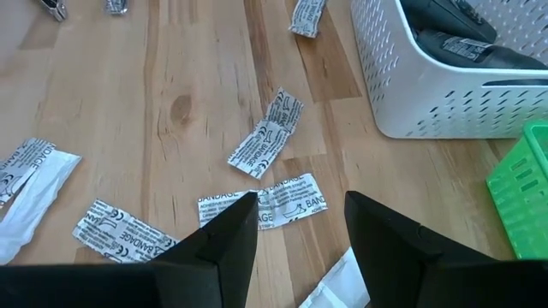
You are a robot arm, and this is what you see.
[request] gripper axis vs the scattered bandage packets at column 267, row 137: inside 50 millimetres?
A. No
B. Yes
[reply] B
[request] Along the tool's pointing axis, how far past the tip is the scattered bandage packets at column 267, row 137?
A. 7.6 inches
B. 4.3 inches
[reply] B
